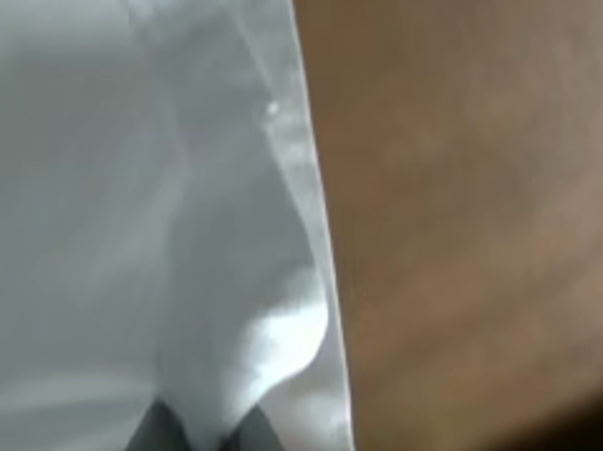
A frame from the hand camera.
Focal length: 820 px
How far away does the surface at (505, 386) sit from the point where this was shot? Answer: Approx. 332 mm
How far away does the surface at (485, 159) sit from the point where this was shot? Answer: Approx. 302 mm
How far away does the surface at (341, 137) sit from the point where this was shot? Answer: Approx. 301 mm
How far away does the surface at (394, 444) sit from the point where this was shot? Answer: Approx. 344 mm
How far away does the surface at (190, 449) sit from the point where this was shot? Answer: Approx. 82 mm
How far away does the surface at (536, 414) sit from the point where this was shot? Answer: Approx. 336 mm
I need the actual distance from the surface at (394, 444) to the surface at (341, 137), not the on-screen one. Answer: Approx. 129 mm
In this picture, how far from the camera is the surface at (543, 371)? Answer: Approx. 329 mm
